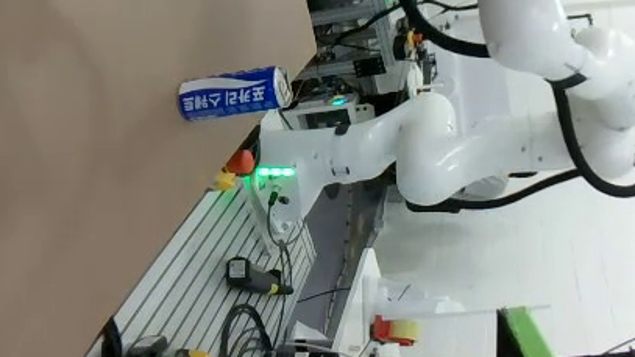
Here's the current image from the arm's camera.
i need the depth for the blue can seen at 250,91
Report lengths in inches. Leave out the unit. 25.9
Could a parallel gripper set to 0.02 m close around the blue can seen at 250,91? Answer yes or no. no
